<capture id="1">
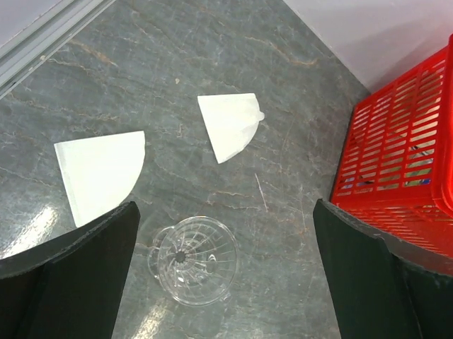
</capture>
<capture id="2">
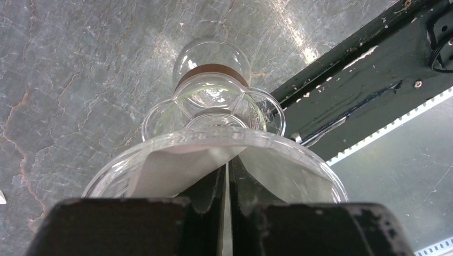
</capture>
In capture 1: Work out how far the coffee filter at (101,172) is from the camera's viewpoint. 41.5 centimetres.
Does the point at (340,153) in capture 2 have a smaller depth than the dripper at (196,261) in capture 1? Yes.
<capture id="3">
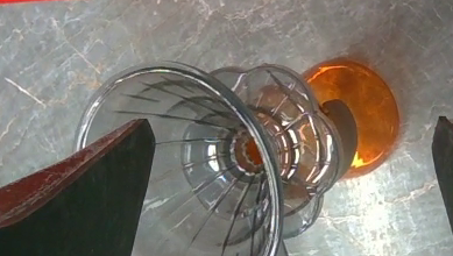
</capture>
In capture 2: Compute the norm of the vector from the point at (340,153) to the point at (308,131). 7.0 centimetres.
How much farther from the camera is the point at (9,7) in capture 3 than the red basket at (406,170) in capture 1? 12.7 centimetres.
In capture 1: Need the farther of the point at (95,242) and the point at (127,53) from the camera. The point at (127,53).
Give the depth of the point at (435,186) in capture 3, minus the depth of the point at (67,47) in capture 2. 10.8 centimetres.
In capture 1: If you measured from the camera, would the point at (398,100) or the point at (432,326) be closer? The point at (432,326).
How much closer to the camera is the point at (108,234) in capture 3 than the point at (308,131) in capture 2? 19.1 centimetres.
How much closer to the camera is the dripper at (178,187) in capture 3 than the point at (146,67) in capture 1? 21.3 centimetres.
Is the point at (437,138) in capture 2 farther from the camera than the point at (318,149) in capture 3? Yes.
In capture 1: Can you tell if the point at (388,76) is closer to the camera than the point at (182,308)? No.
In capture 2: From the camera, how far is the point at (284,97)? 29.2 centimetres.
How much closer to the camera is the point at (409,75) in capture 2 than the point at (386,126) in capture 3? 7.2 centimetres.
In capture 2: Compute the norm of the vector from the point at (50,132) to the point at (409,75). 45.9 centimetres.
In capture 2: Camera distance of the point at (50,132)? 29.2 centimetres.
